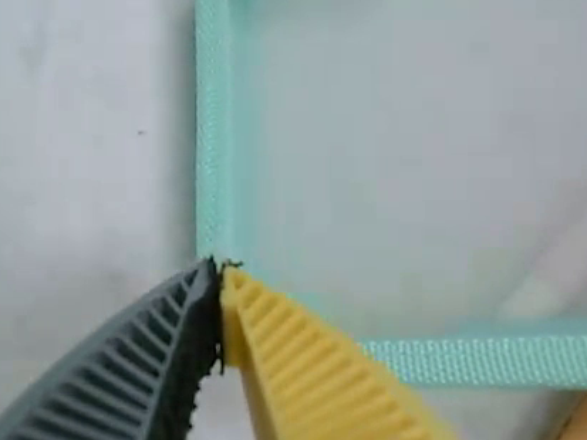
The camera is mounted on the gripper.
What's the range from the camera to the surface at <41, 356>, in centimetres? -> 18.7
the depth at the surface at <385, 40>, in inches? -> 7.5
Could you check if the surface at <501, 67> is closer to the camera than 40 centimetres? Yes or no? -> yes
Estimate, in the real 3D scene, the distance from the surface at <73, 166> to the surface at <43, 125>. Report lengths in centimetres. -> 1.9
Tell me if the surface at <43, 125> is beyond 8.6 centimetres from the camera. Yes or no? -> yes
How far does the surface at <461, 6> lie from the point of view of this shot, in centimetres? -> 19.1
